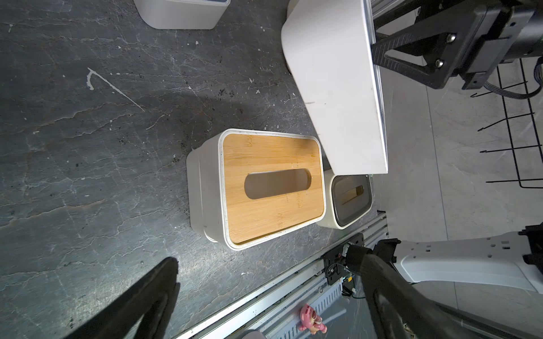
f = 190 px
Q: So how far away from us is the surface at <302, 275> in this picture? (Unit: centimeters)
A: The surface at <302, 275> sits about 42 cm away.
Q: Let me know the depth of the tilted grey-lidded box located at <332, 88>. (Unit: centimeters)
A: Estimated at 17 cm.
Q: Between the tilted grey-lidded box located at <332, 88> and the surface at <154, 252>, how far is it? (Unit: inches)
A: Just about 11 in.
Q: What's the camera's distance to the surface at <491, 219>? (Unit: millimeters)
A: The surface at <491, 219> sits about 517 mm away.
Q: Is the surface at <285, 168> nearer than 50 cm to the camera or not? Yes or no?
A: yes
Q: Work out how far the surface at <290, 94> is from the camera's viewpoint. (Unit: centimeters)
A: Its depth is about 45 cm.
